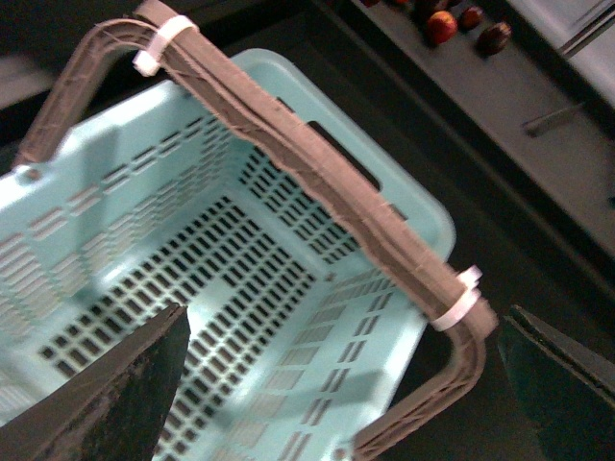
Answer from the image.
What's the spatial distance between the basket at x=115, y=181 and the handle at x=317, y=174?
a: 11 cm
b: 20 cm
b
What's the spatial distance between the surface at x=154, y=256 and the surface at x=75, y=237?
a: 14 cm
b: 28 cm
a
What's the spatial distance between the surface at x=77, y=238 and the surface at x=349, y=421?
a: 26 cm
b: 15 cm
a
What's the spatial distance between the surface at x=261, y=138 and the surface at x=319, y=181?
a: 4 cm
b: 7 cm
a
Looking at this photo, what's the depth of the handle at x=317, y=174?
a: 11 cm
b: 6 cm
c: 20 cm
c
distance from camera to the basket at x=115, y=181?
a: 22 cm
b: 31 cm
b
